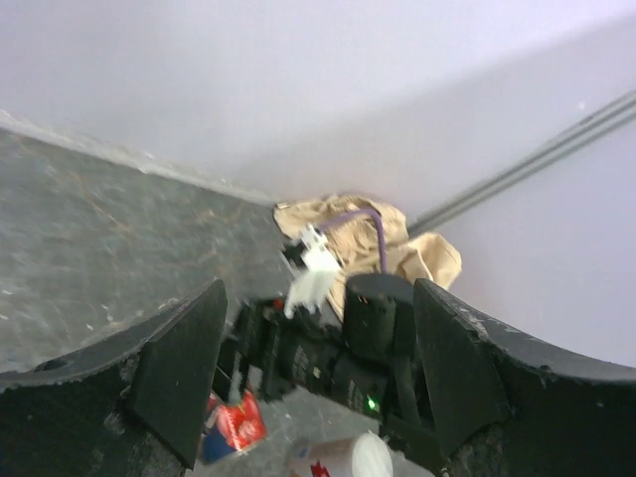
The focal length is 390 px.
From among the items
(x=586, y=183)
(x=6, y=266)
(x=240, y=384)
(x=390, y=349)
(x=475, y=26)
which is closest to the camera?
(x=390, y=349)

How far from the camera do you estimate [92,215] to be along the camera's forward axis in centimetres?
46.0

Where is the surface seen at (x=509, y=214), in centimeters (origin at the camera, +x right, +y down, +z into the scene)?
(37.6, -4.8, 78.5)

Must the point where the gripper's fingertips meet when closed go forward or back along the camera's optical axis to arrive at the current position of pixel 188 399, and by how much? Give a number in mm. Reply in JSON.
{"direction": "back", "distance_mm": 43}

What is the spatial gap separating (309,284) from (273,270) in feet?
0.87

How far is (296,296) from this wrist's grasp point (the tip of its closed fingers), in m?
0.22

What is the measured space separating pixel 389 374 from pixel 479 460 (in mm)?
223

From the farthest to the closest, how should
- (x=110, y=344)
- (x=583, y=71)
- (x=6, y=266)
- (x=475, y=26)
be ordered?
(x=583, y=71)
(x=475, y=26)
(x=6, y=266)
(x=110, y=344)

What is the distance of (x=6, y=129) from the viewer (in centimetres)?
43.6

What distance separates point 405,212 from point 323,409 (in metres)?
0.46

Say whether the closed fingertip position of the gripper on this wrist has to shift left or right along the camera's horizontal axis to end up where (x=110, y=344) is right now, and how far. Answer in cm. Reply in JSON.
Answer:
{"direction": "left", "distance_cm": 4.6}

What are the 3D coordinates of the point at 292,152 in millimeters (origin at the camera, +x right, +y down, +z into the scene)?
(-47, -128, 581)

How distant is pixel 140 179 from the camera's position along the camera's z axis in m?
0.53

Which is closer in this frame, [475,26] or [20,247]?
[20,247]

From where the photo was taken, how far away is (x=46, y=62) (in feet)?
1.27

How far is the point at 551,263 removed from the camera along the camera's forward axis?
712 millimetres

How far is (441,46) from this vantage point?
1.505 ft

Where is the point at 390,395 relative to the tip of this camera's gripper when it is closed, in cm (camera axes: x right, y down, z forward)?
(5.3, 10.1, 14.7)

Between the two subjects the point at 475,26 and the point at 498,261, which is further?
the point at 498,261

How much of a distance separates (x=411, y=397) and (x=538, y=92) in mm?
513

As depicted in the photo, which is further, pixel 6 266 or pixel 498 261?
pixel 498 261

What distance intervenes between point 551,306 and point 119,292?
699 millimetres

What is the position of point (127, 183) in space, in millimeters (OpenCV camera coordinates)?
(-260, -72, 510)

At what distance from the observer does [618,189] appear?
654 mm

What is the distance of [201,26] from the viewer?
38.4cm

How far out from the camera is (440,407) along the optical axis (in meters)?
0.11

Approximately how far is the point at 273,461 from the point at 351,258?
1.143ft
